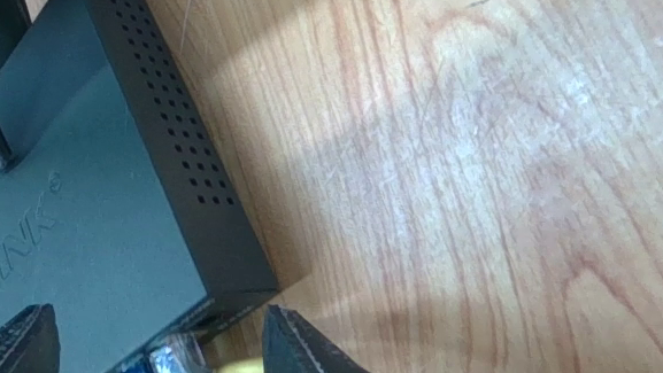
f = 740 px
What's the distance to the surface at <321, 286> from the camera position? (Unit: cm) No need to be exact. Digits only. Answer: 18
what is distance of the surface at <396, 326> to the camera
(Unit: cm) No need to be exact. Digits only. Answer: 17
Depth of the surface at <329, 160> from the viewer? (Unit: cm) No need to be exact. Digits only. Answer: 18
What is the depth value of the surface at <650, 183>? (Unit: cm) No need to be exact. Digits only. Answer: 14
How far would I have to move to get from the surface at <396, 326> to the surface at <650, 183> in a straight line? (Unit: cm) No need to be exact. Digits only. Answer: 6
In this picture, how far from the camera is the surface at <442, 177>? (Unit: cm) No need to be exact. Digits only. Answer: 16
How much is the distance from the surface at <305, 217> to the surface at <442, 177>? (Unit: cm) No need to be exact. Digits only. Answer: 4
